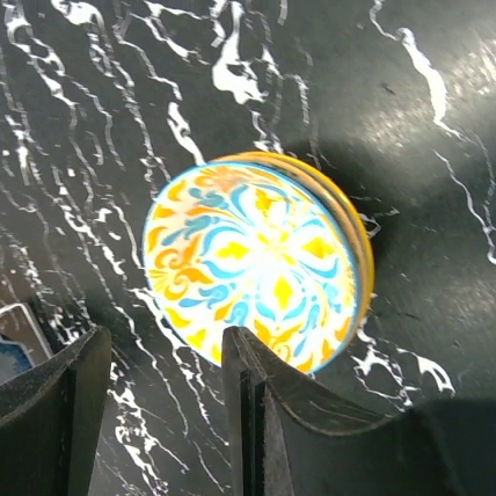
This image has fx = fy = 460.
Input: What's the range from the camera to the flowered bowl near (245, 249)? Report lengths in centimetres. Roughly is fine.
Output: I'd estimate 28cm.
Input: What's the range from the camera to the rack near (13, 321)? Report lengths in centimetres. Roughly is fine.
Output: I'd estimate 52cm.
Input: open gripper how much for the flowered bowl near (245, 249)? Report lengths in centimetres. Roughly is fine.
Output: Looks like 12cm.
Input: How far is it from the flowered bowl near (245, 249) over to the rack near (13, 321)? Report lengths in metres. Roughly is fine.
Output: Estimated: 0.35m.
